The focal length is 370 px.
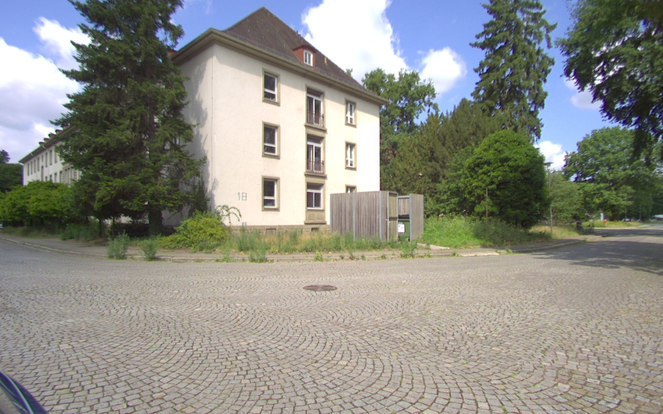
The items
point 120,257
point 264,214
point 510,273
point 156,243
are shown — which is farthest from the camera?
point 264,214

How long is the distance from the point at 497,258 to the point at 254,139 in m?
16.0

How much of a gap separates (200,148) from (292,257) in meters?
11.8

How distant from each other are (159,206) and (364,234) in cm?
1030

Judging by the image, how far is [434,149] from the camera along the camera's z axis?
34743mm

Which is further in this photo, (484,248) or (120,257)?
(484,248)

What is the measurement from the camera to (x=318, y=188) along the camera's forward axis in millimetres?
29343

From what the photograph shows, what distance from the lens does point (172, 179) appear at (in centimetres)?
2113

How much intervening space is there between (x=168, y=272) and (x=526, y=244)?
18.6 metres

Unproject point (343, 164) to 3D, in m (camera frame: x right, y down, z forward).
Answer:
(0.97, -3.34, 30.48)

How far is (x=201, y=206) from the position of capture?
20.5 m

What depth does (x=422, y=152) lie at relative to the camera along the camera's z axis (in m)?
35.0

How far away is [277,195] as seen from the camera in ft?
82.9

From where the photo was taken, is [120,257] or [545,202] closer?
[120,257]

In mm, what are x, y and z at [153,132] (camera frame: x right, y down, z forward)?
(-9977, -4079, 20704)

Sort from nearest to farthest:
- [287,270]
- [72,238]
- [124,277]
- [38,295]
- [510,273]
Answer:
1. [38,295]
2. [124,277]
3. [510,273]
4. [287,270]
5. [72,238]

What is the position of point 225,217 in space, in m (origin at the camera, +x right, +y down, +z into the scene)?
(-6.34, 0.62, 22.23)

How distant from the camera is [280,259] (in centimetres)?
1440

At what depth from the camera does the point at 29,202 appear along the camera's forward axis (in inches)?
1224

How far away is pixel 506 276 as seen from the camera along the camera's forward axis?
953cm

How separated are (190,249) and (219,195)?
559 cm

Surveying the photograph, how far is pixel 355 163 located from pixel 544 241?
1494cm

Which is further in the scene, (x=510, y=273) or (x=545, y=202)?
(x=545, y=202)
